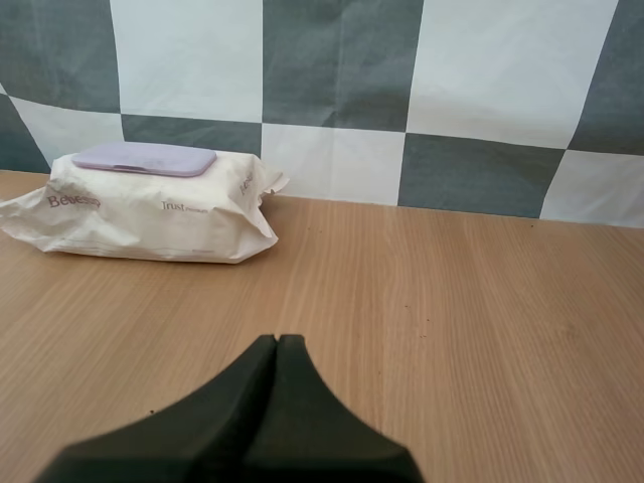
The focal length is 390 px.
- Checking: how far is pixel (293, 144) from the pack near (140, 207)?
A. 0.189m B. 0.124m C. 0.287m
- A.
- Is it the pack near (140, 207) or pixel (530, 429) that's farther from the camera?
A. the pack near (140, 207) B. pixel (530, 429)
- A.
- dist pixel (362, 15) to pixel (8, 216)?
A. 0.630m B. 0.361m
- B.
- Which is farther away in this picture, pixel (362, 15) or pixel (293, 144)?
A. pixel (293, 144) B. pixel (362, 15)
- A.
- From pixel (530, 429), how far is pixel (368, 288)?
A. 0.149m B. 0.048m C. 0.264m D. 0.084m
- A.
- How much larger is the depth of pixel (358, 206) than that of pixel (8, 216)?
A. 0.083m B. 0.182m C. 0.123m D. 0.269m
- C.
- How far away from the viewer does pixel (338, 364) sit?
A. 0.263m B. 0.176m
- A.
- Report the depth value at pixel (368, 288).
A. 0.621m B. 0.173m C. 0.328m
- C.
